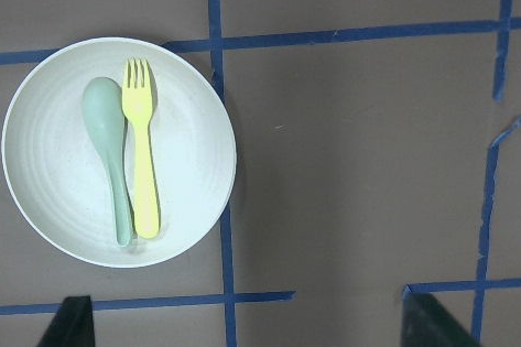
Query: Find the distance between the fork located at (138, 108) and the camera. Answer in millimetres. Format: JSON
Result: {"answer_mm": 432}
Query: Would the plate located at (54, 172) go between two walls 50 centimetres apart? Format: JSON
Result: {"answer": true}
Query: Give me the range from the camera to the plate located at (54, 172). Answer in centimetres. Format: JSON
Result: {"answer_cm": 45.8}
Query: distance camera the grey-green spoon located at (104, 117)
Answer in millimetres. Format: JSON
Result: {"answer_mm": 432}
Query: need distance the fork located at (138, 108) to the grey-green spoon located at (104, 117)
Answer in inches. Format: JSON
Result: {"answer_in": 1.2}
